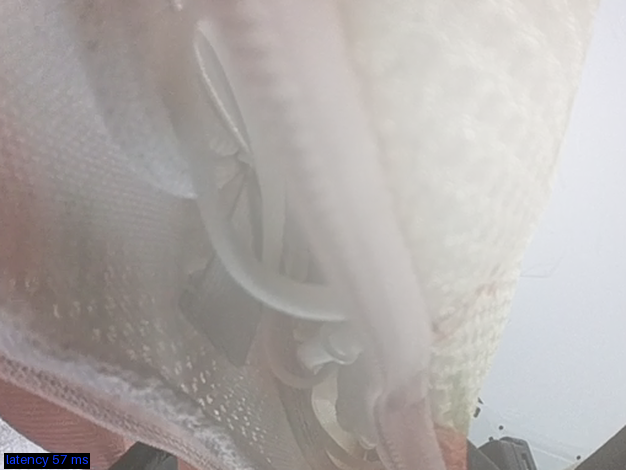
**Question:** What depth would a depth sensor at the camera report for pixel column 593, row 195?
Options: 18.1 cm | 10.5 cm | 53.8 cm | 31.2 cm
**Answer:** 53.8 cm

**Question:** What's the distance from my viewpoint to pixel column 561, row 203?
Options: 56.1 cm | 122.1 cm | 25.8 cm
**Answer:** 56.1 cm

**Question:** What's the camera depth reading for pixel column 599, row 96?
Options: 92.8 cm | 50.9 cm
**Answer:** 50.9 cm

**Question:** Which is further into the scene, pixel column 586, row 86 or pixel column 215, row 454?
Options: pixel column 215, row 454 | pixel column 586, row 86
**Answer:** pixel column 586, row 86

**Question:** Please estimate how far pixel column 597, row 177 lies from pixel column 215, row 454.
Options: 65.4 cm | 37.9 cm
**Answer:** 65.4 cm

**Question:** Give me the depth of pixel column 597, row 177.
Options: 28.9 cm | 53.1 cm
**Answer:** 53.1 cm

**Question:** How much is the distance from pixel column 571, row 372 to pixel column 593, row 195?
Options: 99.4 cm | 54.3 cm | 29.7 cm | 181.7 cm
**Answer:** 29.7 cm

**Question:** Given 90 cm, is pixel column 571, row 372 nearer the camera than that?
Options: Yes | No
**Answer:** Yes

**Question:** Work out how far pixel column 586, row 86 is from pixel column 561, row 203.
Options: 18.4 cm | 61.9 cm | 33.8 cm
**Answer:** 18.4 cm

